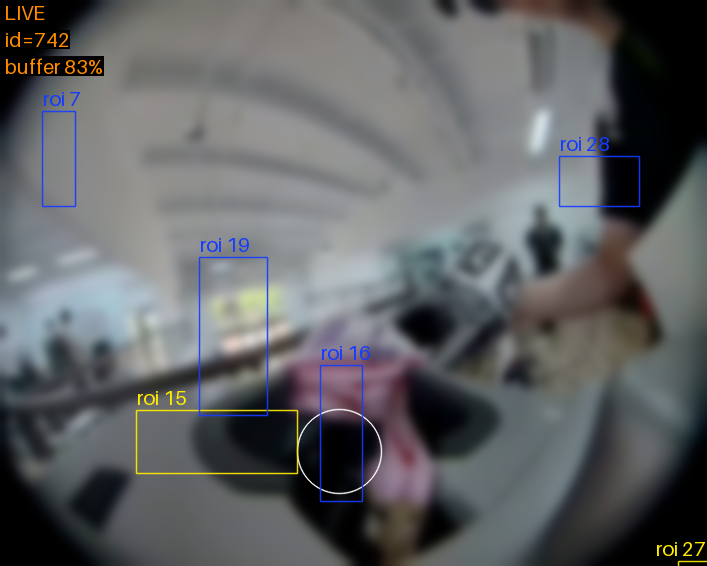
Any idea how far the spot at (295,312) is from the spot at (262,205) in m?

4.68

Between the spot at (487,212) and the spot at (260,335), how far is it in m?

9.23

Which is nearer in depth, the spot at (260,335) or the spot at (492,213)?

spot at (492,213)

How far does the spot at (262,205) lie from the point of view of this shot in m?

4.01

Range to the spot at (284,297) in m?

6.94

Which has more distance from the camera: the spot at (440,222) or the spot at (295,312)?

spot at (295,312)

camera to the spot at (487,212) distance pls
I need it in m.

3.34

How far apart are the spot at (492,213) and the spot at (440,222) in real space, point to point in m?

1.39

